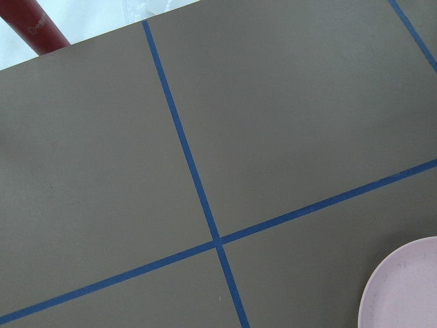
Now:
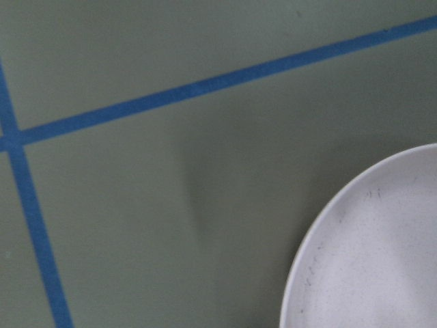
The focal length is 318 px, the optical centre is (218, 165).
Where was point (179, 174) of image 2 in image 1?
[296, 256]
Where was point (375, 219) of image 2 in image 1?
[404, 278]
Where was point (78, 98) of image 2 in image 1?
[245, 220]
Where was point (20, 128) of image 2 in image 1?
[220, 236]
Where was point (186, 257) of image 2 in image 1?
[303, 300]
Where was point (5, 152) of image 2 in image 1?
[215, 248]
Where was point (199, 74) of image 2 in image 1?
[300, 205]
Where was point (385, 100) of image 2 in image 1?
[402, 212]
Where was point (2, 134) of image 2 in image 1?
[212, 239]
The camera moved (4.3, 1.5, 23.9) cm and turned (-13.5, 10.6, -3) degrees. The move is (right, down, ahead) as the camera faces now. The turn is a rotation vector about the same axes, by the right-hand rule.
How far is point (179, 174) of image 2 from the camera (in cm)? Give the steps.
Same point in image 1: (296, 256)
Lens distortion: small
Without the rotation = (296, 256) rotated by (13.5, -10.6, 3) degrees = (231, 179)
Disparity in x = 231 − 179 = 52 px
Pixels from centre = 231 − 218 = 13 px
Depth = (focal length × move right − pixels from centre × move ahead) ÷ disparity = (318 × 4.3 − 13 × 23.9) ÷ 52 = (1367.4 − 310.7) ÷ 52 = 1056.7 ÷ 52 = 20.3 cm
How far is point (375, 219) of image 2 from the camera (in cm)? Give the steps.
Same point in image 1: (404, 278)
Lens distortion: small
Without the rotation = (404, 278) rotated by (13.5, -10.6, 3) degrees = (321, 200)
Disparity in x = 321 − 375 = -54 px
Pixels from centre = 321 − 218 = 103 px
Depth = (focal length × move right − pixels from centre × move ahead) ÷ disparity = (318 × 4.3 − 103 × 23.9) ÷ (-54) = (1367.4 − 2461.7) ÷ (-54) = -1094.3 ÷ (-54) = 20.3 cm
